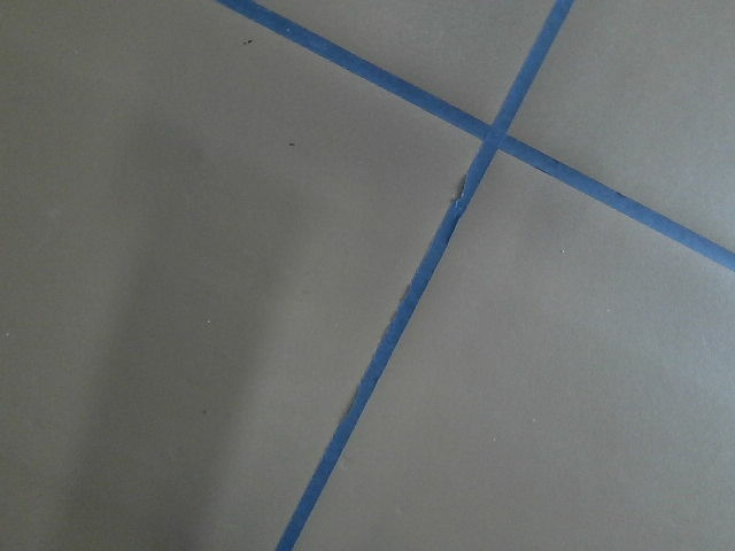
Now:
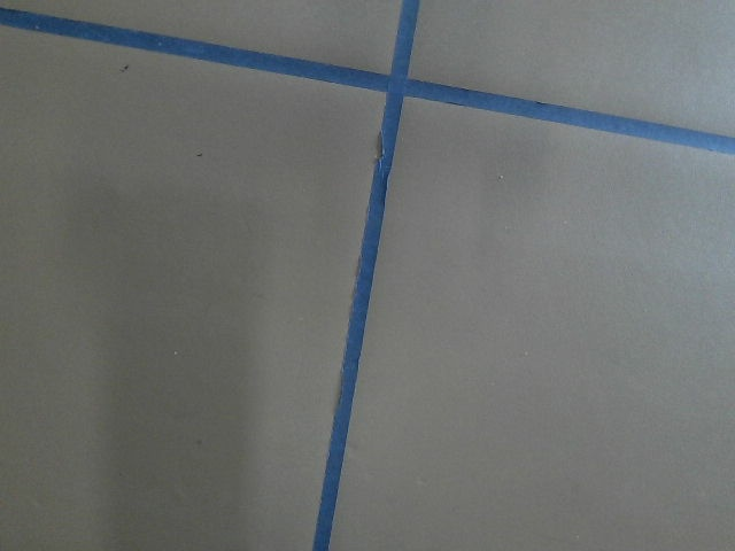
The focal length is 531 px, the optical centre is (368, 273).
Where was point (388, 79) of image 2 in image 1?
[488, 129]
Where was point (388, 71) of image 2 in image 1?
[491, 122]
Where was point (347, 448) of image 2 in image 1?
[340, 458]
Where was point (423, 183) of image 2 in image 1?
[489, 234]
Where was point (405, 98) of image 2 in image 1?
[499, 151]
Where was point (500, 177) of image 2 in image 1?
[562, 250]
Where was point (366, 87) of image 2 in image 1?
[466, 130]
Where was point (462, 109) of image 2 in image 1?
[547, 177]
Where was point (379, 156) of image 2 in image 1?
[457, 197]
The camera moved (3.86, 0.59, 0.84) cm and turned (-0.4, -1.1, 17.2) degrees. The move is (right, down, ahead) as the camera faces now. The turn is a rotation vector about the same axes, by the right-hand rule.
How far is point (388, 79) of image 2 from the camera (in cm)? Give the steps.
Match in image 1: (488, 129)
Lens distortion: small
Without the rotation = (488, 129) rotated by (0.4, 1.1, -17.2) degrees = (450, 94)
Disparity in x = 450 - 388 = 62 px
Pixels from centre = 450 - 368 = 82 px
Depth = (focal length · move right - pixels from centre · move ahead) / disparity = (531 · 3.86 - 82 · 0.84) / 62 = (2049.66 - 68.88) / 62 = 1980.78 / 62 = 31.9 cm
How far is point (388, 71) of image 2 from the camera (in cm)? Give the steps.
Match in image 1: (491, 122)
Lens distortion: small
Without the rotation = (491, 122) rotated by (0.4, 1.1, -17.2) degrees = (451, 86)
Disparity in x = 451 - 388 = 63 px
Pixels from centre = 451 - 368 = 83 px
Depth = (focal length · move right - pixels from centre · move ahead) / disparity = (531 · 3.86 - 83 · 0.84) / 63 = (2049.66 - 69.72) / 63 = 1979.94 / 63 = 31.4 cm
